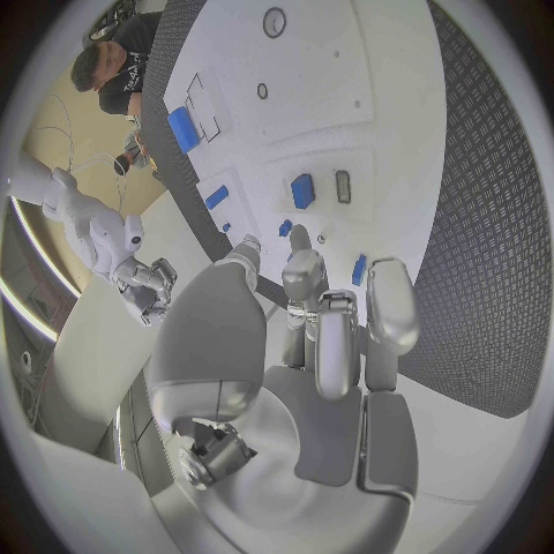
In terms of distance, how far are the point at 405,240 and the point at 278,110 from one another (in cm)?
14.2

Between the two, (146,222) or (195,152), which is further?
(146,222)

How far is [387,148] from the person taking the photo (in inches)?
3.08

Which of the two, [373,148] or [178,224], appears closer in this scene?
[373,148]

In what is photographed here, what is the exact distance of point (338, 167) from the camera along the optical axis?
109mm

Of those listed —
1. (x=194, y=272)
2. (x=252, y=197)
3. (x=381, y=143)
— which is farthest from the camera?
(x=194, y=272)

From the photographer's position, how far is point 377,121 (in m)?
0.071

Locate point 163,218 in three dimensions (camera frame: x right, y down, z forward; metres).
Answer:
(-1.002, -0.425, 1.102)

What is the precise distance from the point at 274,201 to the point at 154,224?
140.3 cm

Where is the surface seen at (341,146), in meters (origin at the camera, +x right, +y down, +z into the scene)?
(0.048, -0.082, 0.098)

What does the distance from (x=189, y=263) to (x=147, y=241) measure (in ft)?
1.402

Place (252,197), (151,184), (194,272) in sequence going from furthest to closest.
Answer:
(151,184) > (194,272) > (252,197)

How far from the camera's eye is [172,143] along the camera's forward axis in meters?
0.272

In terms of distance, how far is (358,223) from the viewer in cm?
13.3

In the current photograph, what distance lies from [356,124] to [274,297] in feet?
1.300

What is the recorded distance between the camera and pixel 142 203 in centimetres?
187.9

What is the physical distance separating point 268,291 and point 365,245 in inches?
12.99

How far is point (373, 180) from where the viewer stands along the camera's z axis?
0.097m

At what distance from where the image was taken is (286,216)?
0.194m

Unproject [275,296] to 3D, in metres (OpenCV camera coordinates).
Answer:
(-0.011, 0.036, 0.439)

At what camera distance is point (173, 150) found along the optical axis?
288mm

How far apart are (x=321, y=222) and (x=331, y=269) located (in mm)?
59

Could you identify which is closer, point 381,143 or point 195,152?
point 381,143
